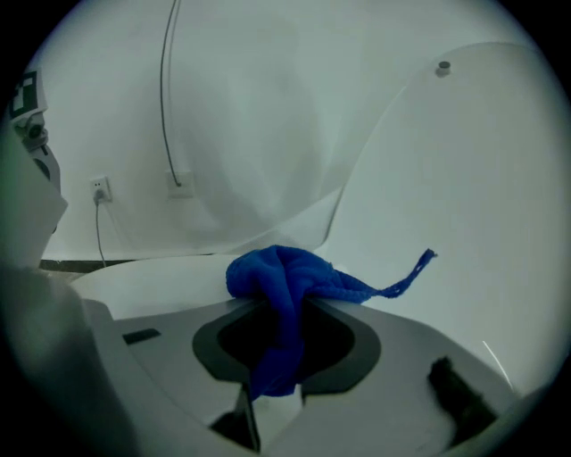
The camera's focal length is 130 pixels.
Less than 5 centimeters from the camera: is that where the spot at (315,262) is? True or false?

false

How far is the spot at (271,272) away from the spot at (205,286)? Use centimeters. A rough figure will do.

I get 8 centimeters.

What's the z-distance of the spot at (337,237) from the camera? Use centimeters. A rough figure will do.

16 centimeters, roughly.

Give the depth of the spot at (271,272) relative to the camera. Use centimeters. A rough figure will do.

That's 10 centimeters.

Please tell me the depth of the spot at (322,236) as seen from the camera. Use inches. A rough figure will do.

The spot at (322,236) sits about 7 inches away.

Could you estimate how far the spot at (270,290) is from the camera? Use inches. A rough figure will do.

Approximately 4 inches.

